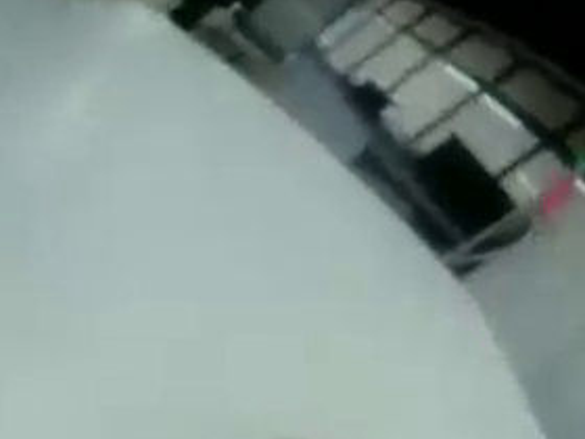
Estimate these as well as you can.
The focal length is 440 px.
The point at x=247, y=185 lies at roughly 0.28 metres from the camera.
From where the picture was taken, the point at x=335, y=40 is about 5.45 metres away.
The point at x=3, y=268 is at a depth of 0.10 metres.
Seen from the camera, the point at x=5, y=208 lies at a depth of 0.12 metres.
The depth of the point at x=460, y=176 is 3.36 metres.
